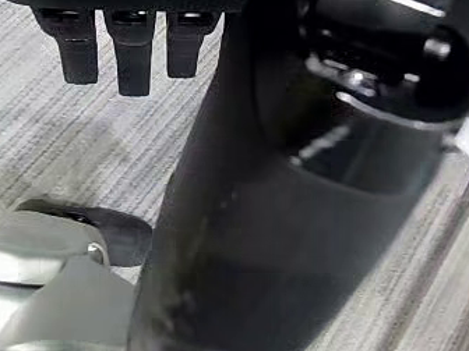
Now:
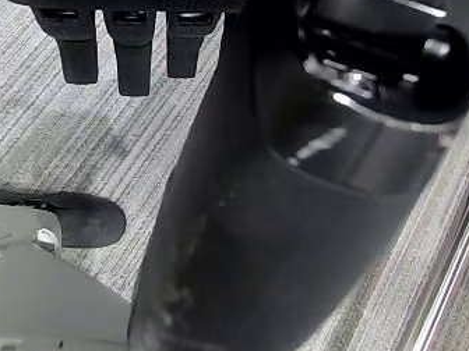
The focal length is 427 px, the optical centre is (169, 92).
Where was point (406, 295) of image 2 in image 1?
[436, 347]
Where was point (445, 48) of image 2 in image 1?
on the gripper
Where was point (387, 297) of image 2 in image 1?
[415, 347]
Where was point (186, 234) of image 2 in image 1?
on the gripper
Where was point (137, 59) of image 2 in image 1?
on the gripper
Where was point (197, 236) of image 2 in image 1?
on the gripper
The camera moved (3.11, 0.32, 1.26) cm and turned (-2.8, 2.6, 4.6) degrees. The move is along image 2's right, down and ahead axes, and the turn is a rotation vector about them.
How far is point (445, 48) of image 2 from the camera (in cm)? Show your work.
Match in image 1: it moves with the camera, so can't triangulate
Estimated depth ≈ 6.5 cm
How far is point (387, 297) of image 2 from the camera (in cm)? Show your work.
Match in image 1: (415, 347)
Lens distortion: small
Corrected for the turn = (415, 347) rotated by (2.8, -2.6, -4.6) degrees = (402, 295)
Shift in x = 402 − 387 = 15 px
Pixels from centre = 402 − 169 = 233 px
Depth = (focal length × move right − pixels from centre × move ahead) / shift = (427 × 3.11 − 233 × 1.26) / 15 = (1327.97 − 293.58) / 15 = 1034.39 / 15 = 69.0 cm
